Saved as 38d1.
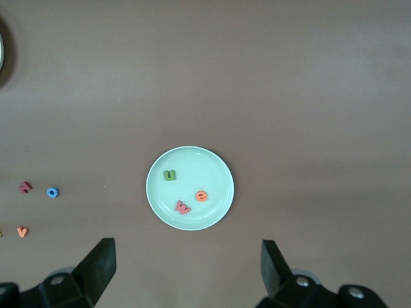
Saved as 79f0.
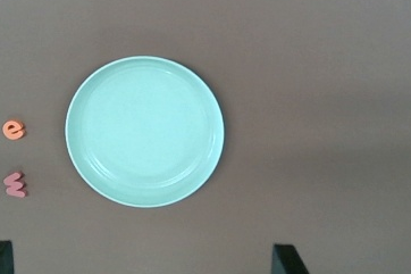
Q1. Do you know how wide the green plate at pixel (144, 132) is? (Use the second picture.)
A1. Around 199 mm.

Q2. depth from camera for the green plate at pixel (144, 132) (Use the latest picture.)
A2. Around 572 mm.

